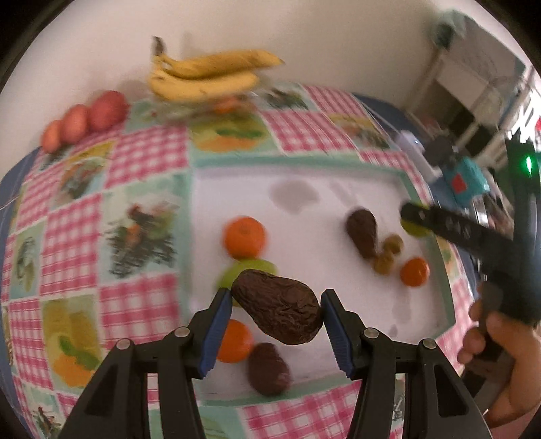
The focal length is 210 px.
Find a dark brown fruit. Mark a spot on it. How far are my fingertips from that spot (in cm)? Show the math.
Where the fingertips would meet: at (273, 291), depth ≈ 13.1 cm
Dark brown fruit: at (284, 308), depth ≈ 10.2 cm
Forward = object depth - fingertip depth = 10.2 - 13.1 = -2.9 cm
Right of the fingertips ≈ 0.6 cm
Down from the fingertips ≈ 0.2 cm
Total distance = sqrt(forward^2 + right^2 + down^2) = sqrt((-2.9)^2 + 0.6^2 + 0.2^2) = 3.0 cm
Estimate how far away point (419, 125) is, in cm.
44.5
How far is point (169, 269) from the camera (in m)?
0.18
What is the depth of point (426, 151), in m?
0.29
